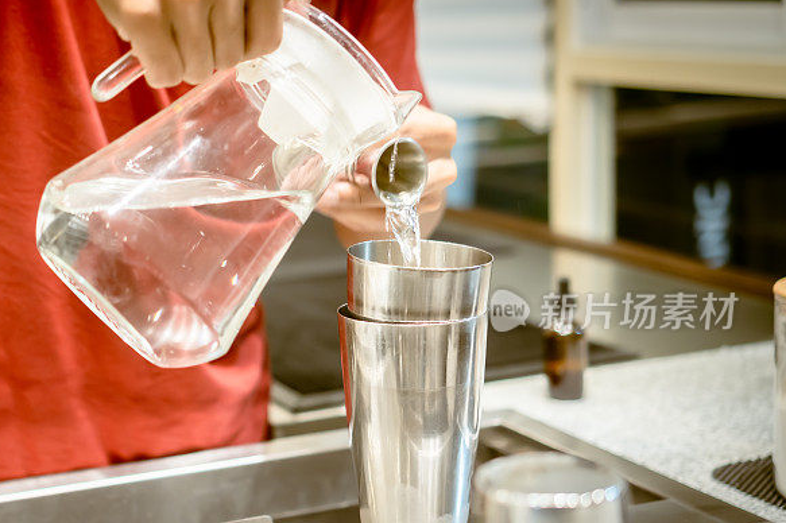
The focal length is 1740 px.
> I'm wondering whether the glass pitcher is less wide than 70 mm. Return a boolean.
False
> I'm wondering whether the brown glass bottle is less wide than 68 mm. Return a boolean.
True
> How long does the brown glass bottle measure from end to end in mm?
105 mm.
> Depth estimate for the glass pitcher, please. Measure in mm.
1104 mm.
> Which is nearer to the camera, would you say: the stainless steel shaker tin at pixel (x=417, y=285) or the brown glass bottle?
The stainless steel shaker tin.
